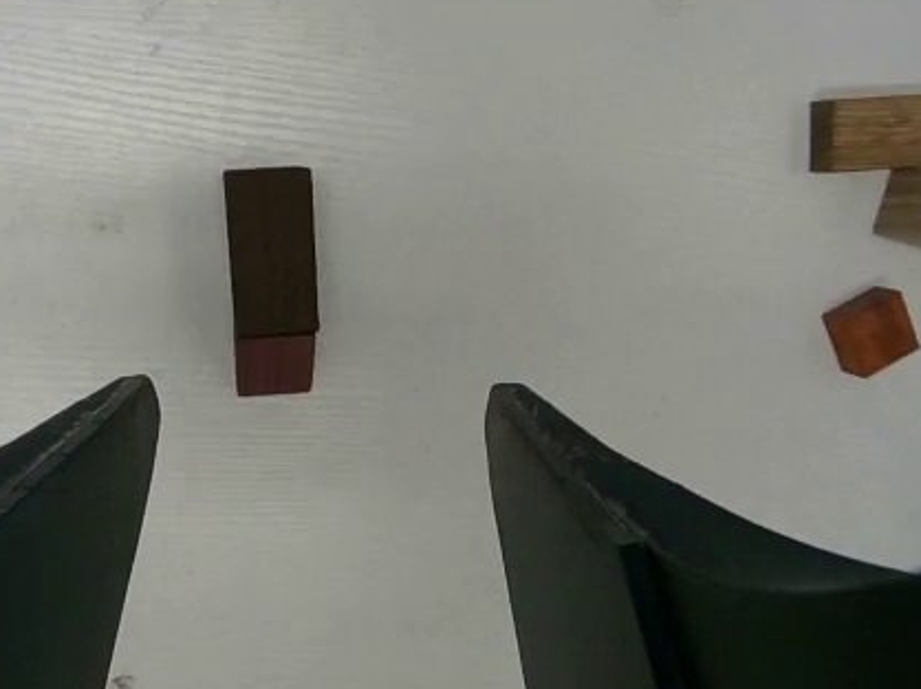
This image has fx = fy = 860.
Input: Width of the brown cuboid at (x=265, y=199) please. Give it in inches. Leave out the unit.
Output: 1.2
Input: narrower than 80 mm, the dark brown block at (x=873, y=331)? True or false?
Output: True
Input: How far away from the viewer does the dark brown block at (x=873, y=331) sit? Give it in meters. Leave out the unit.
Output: 0.362
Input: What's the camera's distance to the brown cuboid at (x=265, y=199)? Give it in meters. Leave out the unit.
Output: 0.302
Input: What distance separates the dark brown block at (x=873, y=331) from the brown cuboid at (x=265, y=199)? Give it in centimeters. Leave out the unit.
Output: 26.3
